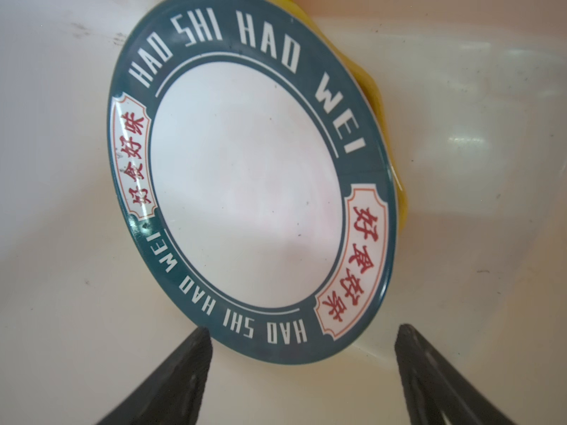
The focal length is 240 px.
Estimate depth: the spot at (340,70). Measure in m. approx. 0.080 m
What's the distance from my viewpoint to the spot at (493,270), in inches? approx. 4.7 in
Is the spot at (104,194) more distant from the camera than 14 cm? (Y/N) Y
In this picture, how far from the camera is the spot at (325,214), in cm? approx. 11.4 cm
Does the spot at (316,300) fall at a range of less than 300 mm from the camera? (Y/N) Y
